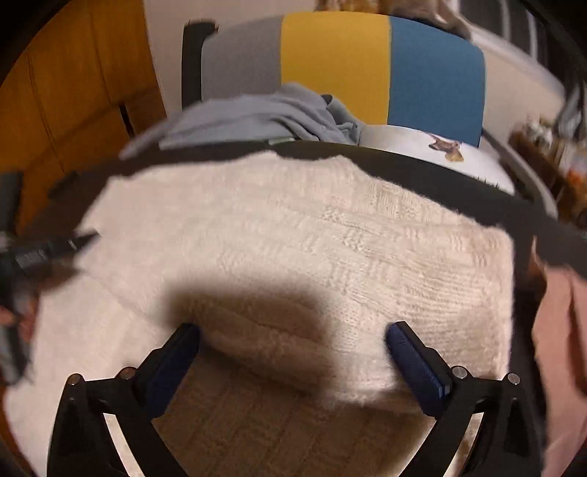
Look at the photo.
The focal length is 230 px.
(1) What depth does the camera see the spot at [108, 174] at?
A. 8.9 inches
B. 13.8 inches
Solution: B
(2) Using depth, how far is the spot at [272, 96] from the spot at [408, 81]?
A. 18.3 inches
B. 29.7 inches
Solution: A
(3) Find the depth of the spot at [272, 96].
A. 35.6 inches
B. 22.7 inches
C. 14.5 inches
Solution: B
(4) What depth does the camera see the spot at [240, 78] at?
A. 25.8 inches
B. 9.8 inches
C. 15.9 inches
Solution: A
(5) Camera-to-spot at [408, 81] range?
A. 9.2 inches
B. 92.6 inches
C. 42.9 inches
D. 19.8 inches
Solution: D
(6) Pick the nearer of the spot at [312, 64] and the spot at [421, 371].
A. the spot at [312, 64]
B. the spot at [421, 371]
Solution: B
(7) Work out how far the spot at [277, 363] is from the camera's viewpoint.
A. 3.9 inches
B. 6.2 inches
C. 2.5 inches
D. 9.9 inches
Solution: A
